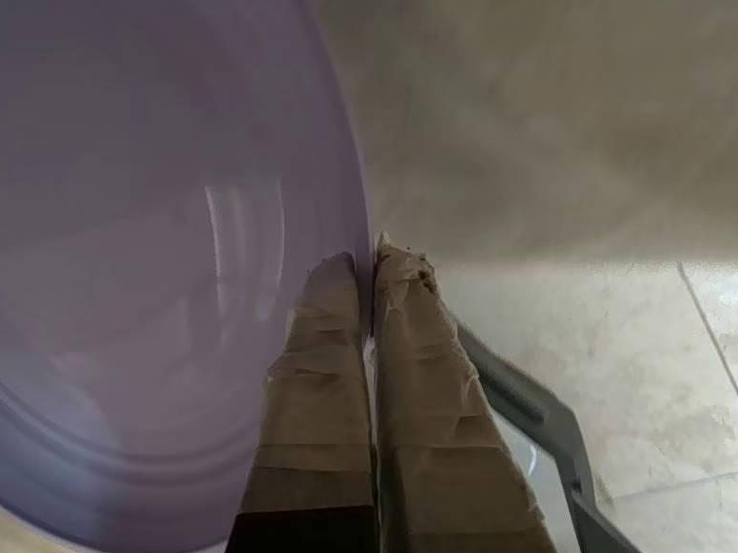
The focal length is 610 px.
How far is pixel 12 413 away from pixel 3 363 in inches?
0.72

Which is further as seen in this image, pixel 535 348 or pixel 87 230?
pixel 535 348

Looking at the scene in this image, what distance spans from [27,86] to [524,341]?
586 mm

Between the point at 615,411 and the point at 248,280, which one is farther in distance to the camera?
the point at 615,411

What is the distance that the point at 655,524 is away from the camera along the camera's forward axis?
0.702 m

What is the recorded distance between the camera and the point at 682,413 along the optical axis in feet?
2.156

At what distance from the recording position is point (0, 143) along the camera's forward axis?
191mm

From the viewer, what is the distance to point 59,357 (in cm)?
20.5

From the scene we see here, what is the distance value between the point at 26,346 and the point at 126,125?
8.8 centimetres

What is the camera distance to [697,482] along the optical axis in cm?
67.3

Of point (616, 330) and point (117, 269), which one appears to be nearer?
point (117, 269)

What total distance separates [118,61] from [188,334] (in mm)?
86

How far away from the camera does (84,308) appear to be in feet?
0.666

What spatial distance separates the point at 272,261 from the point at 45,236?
0.282 ft

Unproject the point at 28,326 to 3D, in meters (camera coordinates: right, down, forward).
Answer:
(-0.120, 0.018, 0.204)

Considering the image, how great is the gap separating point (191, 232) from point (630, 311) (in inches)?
21.88

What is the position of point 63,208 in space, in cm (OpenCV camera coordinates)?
(-10.2, -2.3, 19.6)

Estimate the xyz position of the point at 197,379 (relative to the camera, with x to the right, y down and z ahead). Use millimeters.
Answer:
(-57, 34, 197)

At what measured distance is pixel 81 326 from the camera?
0.204 m

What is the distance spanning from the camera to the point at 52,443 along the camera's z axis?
0.198 meters

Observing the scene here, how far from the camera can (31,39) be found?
17.6cm
